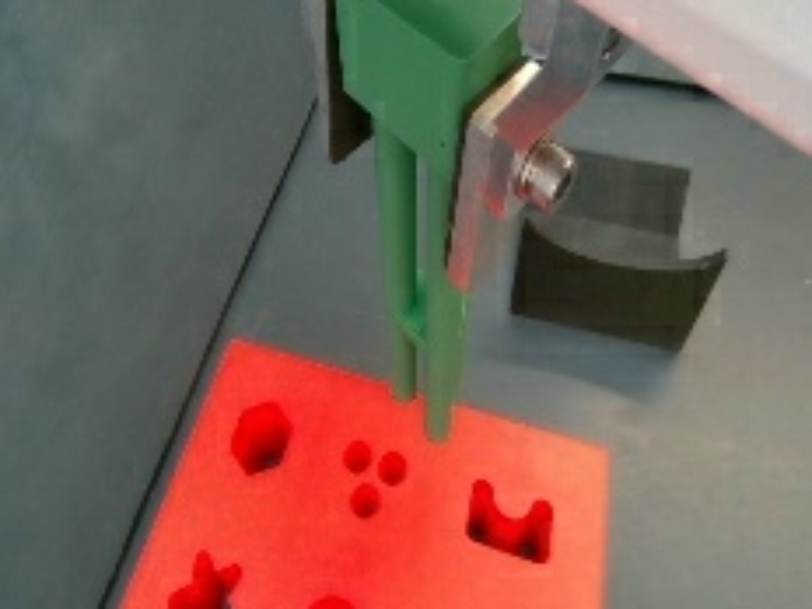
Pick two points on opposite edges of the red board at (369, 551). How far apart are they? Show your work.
Real size ≈ 23.6 cm
Endpoints: (148, 543), (603, 560)
Size in pixels = √((603 - 148)² + (560 - 543)²) = 455 px
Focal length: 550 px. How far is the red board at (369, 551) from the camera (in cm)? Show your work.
Distance from the camera = focal length · real size / size in pixels = 550 · 23.6 / 455 = 28.5 cm
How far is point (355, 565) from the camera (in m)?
0.28
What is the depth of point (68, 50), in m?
0.37
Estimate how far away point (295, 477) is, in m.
0.30
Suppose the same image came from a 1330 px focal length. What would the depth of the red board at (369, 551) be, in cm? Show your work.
Distance from the camera = focal length · real size / size in pixels = 1330 · 23.6 / 455 = 69.0 cm
